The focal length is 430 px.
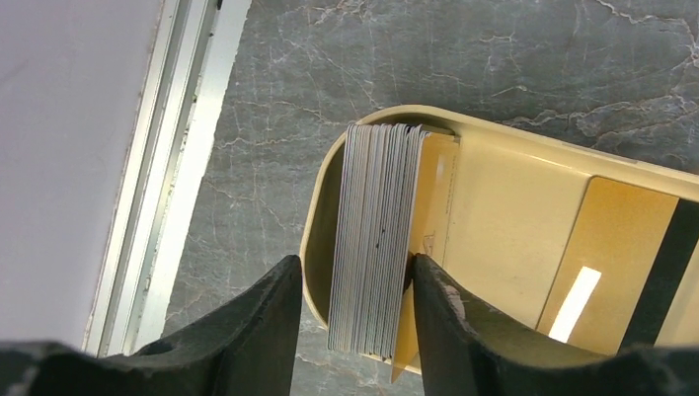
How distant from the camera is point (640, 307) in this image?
0.592ft

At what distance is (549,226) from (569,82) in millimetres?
63

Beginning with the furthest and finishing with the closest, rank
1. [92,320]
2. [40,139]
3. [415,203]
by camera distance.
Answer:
1. [92,320]
2. [40,139]
3. [415,203]

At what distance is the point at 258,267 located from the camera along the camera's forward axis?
0.748ft

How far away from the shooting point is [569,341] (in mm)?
190

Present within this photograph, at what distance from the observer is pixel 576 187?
0.595 ft

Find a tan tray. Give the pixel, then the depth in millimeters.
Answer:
(528, 146), 181 millimeters

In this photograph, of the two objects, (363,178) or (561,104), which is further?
(561,104)

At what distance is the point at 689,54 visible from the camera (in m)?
0.170

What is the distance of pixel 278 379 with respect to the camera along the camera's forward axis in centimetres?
9.8

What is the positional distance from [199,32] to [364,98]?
0.100 m

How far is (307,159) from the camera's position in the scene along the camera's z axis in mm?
214

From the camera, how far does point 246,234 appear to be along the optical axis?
8.96 inches

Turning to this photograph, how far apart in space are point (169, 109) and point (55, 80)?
56 millimetres

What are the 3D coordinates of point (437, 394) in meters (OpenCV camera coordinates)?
(0.019, 0.043, 0.091)

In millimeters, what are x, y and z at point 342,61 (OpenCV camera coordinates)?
(-3, -64, 204)

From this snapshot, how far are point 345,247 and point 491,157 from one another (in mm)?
87

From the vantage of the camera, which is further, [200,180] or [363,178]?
[200,180]
